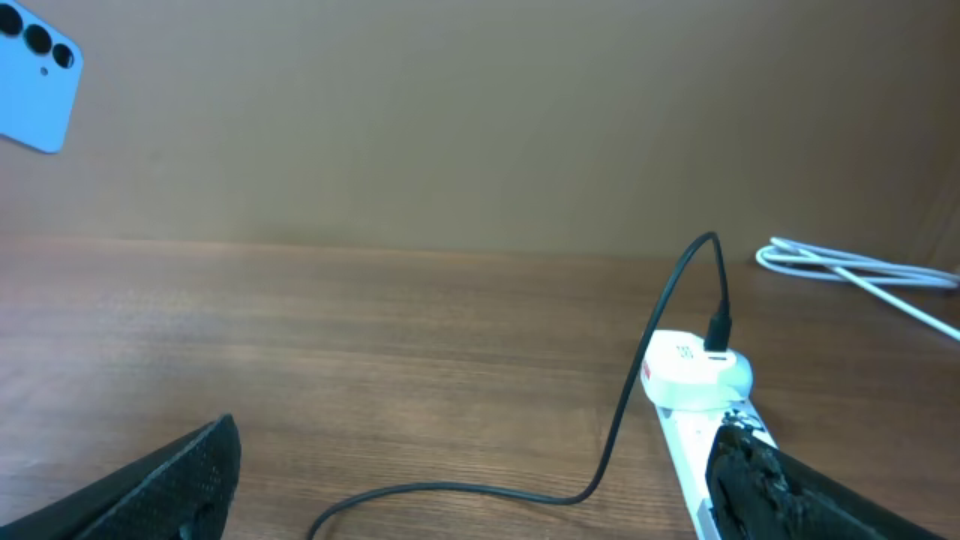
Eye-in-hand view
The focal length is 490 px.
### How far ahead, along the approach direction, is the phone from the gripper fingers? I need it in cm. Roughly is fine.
The axial distance from the jaws to the phone is 21 centimeters.

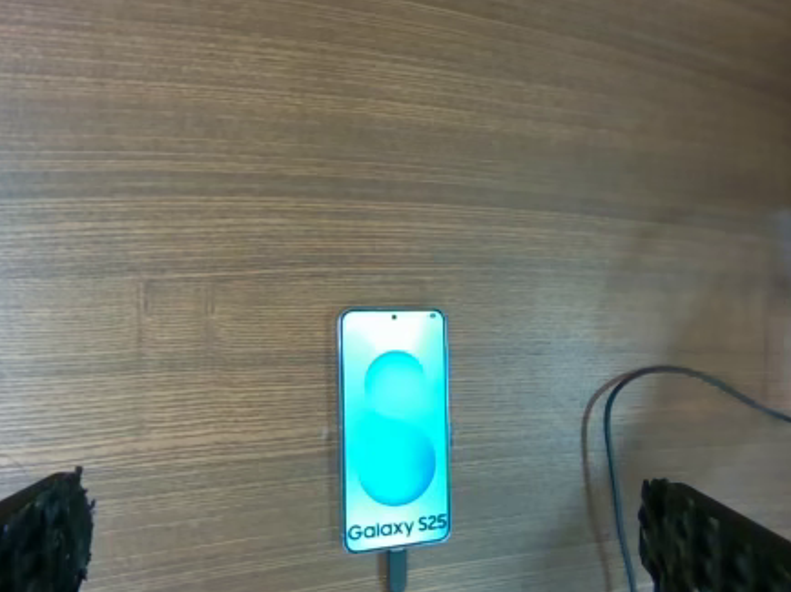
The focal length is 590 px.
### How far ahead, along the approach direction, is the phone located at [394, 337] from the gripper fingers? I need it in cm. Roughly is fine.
The axial distance from the jaws to the phone is 25 centimeters.

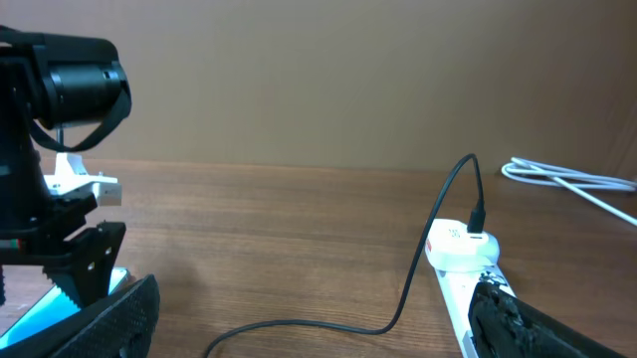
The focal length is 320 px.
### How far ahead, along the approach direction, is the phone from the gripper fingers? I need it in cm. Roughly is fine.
The axial distance from the jaws to the phone is 15 centimeters.

